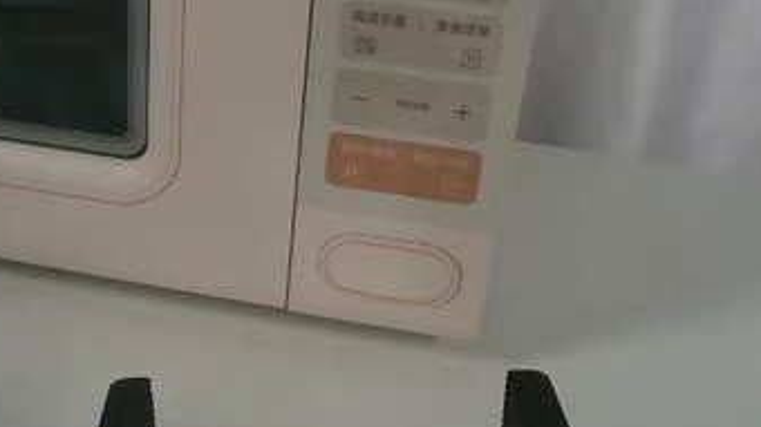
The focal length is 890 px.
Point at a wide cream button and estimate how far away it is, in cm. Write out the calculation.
Position in the image: (392, 271)
Edges: (318, 259), (460, 281)
Apparent size = sqrt((460 - 318)^2 + (281 - 259)^2) = 144 px
Actual size ≈ 5.8 cm
Depth = focal length * actual size / apparent size = 890 * 5.8 / 144 = 35.8 cm
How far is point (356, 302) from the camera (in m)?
0.366
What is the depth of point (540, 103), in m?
0.665
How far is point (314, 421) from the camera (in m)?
0.335
